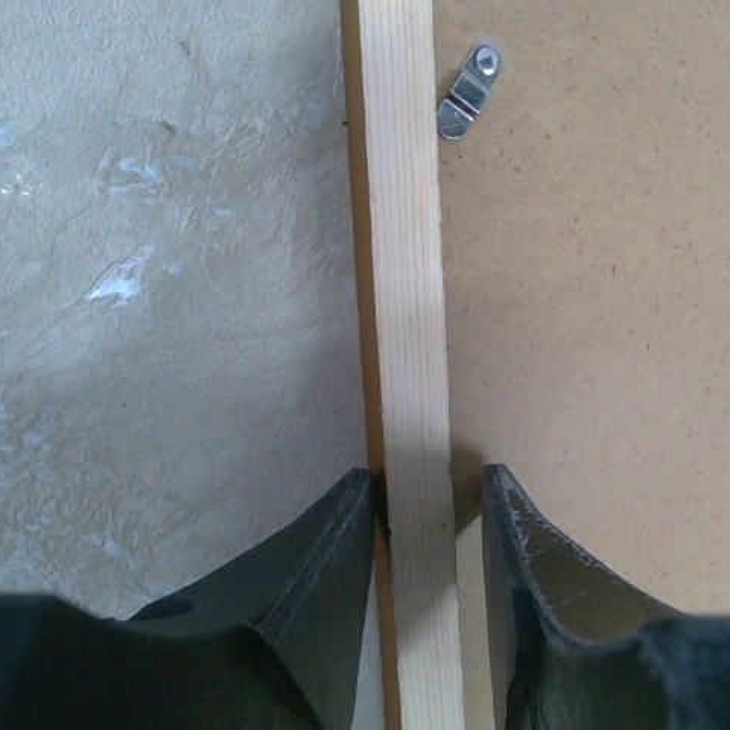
**from the fingertips, is the metal clip under 20 centimetres away
A: Yes B: No**
A

